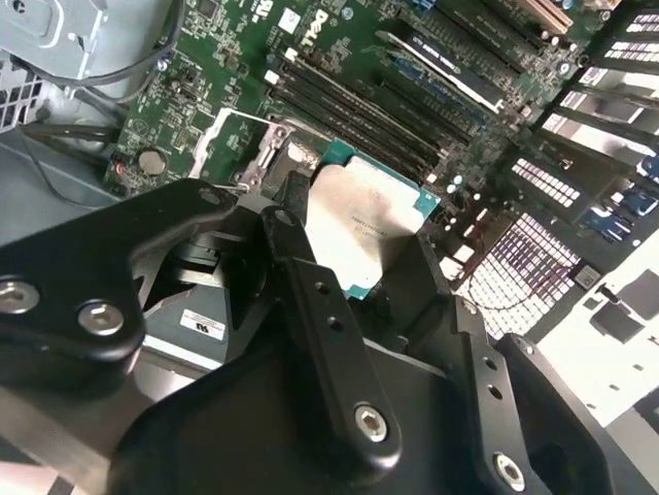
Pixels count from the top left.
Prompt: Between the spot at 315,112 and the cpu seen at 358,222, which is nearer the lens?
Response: the cpu seen at 358,222

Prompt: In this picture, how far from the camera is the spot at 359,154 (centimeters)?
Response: approx. 13.5 centimetres

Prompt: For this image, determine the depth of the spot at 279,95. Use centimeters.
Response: approx. 31.1 centimetres

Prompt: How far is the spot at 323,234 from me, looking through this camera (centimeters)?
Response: approx. 14.7 centimetres

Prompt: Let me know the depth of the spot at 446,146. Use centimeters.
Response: approx. 34.3 centimetres

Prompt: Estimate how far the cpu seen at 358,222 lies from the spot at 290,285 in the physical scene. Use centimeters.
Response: approx. 6.5 centimetres

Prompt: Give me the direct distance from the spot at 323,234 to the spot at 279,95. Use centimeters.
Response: approx. 20.1 centimetres

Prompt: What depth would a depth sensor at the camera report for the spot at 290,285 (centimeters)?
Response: approx. 8.5 centimetres

